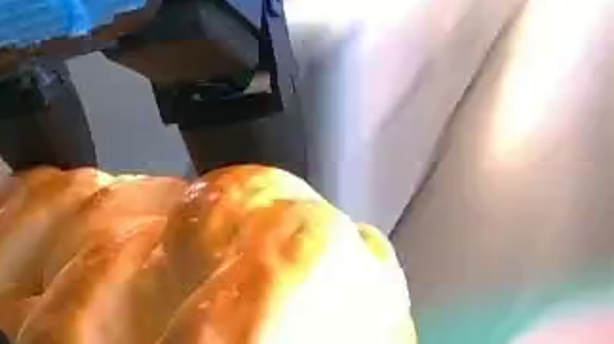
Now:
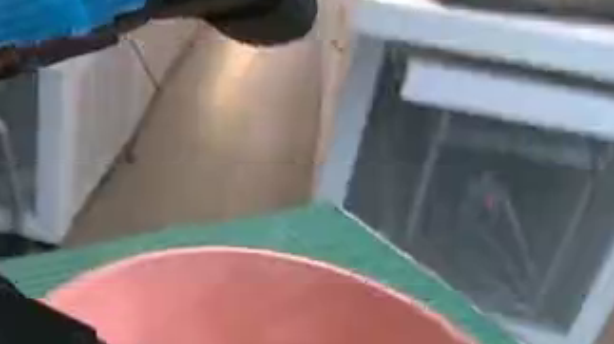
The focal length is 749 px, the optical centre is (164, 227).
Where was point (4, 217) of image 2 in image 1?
hidden
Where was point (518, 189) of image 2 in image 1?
out of view
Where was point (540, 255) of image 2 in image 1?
out of view
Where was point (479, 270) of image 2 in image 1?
out of view
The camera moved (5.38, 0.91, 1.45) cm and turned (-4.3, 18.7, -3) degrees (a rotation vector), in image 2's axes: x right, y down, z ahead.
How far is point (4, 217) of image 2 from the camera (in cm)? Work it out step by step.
Match in image 1: hidden, so can't triangulate
Estimated depth ~ 160.8 cm
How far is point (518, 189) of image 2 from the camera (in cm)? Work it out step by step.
Match in image 1: out of view, so can't triangulate
Estimated depth ~ 119.0 cm
